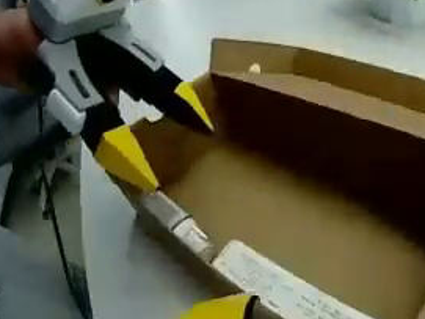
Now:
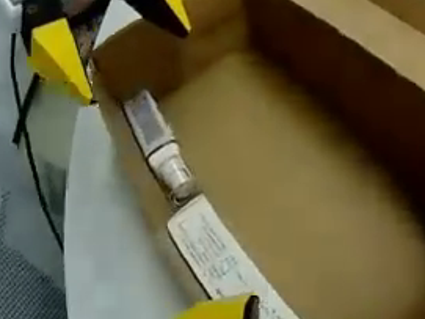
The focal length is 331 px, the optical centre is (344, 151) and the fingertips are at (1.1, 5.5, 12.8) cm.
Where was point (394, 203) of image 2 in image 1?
[378, 226]
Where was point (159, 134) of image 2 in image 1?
[174, 214]
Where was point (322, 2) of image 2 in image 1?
[285, 85]
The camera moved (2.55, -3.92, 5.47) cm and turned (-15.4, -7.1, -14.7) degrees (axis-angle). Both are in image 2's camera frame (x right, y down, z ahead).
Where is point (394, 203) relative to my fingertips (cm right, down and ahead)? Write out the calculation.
In image 1: (378, 226)
Lens distortion: small
With the camera's turn undone = (378, 226) rotated by (15.4, 7.1, 14.7) degrees = (410, 148)
Shift in y = 148 − 203 = -55 px
Pixels from centre = 148 − 151 = -3 px
Depth = (focal length × move down − pixels from centre × move ahead) ÷ shift = (331 × (-3.92) − (-3) × 5.47) ÷ (-55) = (-1297.52 − (-16.41)) ÷ (-55) = -1281.11 ÷ (-55) = 23.3 cm
Right of the camera = (x − centre x) × depth ÷ focal length = (394 − 344) × 23.3 ÷ 331 = 3.5 cm
Down from the camera = (y − centre y) × depth ÷ focal length = (203 − 151) × 23.3 ÷ 331 = 3.7 cm
From the fingertips = (right, down, depth) − fingertips = (3.5, 3.7, 23.3) − (1.1, 5.5, 12.8) = (2.4, -1.8, 10.5) cm
Would closing now pinch that exact spot? no
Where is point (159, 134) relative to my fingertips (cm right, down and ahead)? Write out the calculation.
In image 1: (174, 214)
Lens distortion: noticeable, but triangulation still works here
With the camera's turn undone = (174, 214) rotated by (15.4, 7.1, 14.7) degrees = (224, 86)
Shift in x = 224 − 159 = 65 px
Pixels from centre = 224 − 344 = -120 px
Depth = (focal length × move right − pixels from centre × move ahead) ÷ shift = (331 × 2.55 − (-120) × 5.47) ÷ 65 = (844.05 − (-656.4)) ÷ 65 = 1500.45 ÷ 65 = 23.1 cm
Right of the camera ≈ -14.6 cm
Down from the camera ≈ -1.3 cm
From the fingertips = (right, down, depth) − fingertips = (-14.6, -1.3, 23.1) − (1.1, 5.5, 12.8) = (-15.7, -6.8, 10.3) cm
Would closing now pinch that exact spot? no
